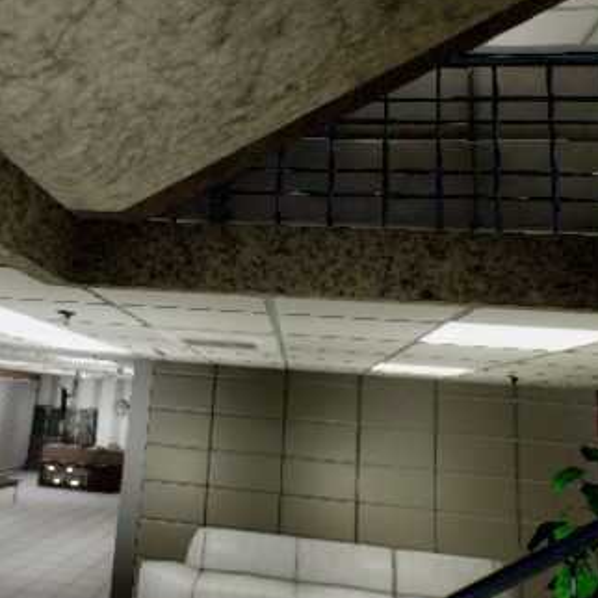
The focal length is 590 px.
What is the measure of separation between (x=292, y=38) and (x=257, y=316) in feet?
6.86

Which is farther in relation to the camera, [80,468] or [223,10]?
[80,468]

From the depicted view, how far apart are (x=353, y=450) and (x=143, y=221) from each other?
6.40 metres

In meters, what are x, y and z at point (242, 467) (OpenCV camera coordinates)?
(-0.84, 2.30, 8.30)

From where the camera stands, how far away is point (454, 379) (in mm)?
8287

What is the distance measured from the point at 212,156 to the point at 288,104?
1.23 feet

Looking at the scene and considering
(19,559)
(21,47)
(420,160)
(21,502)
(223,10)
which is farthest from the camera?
(21,502)

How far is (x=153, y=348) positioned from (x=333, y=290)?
4494 mm

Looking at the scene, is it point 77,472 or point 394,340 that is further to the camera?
point 77,472

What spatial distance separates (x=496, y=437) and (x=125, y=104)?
7681 mm

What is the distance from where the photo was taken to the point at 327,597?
7342 mm

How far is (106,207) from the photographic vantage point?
2.41 m

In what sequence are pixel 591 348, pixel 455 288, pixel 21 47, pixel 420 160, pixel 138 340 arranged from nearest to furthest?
pixel 21 47 → pixel 455 288 → pixel 420 160 → pixel 591 348 → pixel 138 340

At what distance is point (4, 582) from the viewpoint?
8.16 metres

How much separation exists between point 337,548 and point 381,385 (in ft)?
7.21

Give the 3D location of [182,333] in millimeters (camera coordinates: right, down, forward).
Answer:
(-942, 265, 4638)

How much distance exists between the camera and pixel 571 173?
291cm

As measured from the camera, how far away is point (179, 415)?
841 cm

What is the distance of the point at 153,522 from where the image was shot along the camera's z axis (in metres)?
8.14

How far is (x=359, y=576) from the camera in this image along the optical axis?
784cm

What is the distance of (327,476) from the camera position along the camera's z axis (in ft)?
27.2

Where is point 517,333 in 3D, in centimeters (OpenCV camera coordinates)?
(128, 19, 387)

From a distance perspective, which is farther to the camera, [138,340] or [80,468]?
[80,468]
